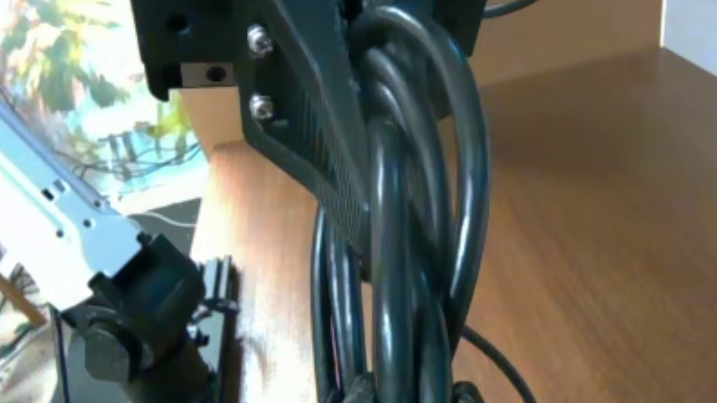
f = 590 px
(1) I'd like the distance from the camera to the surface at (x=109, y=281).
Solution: The surface at (x=109, y=281) sits about 42cm away.
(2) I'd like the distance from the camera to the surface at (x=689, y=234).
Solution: The surface at (x=689, y=234) sits about 58cm away.
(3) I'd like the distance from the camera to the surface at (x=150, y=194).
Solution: The surface at (x=150, y=194) sits about 264cm away.
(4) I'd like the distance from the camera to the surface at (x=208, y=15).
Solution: The surface at (x=208, y=15) sits about 16cm away.
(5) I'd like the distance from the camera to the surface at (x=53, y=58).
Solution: The surface at (x=53, y=58) sits about 244cm away.
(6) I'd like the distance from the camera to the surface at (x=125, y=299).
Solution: The surface at (x=125, y=299) sits about 43cm away.
